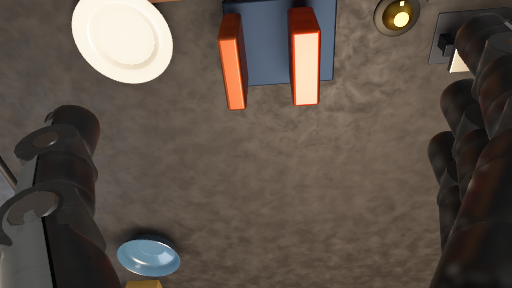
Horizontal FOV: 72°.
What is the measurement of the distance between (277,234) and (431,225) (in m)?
0.519

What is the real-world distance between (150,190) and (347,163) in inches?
23.96

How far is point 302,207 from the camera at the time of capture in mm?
1144

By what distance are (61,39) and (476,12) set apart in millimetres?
918

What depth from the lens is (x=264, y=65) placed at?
32.13 inches

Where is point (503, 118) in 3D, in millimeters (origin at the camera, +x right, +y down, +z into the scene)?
(50, -5, 71)

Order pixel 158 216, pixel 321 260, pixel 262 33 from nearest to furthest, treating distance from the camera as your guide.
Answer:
pixel 262 33 → pixel 158 216 → pixel 321 260

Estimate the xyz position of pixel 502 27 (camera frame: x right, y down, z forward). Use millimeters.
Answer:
(71, -33, 101)

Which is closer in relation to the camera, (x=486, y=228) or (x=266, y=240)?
(x=486, y=228)

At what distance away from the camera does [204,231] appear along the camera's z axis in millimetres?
1227

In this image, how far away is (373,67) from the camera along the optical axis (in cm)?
83.8

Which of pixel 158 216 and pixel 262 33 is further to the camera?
pixel 158 216

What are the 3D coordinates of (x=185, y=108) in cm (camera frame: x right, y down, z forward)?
(-18.3, -9.2, 91.8)

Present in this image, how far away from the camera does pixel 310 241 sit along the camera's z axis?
1.252 m

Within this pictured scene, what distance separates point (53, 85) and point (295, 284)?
1.118m

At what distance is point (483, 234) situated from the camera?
49mm

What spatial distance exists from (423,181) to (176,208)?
777 millimetres

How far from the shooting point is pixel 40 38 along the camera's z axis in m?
0.808

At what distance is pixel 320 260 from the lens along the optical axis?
132.2 centimetres

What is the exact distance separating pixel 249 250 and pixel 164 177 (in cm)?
44.2

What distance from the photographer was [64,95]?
2.951ft

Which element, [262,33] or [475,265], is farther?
[262,33]

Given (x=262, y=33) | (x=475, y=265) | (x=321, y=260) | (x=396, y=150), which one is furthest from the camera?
(x=321, y=260)
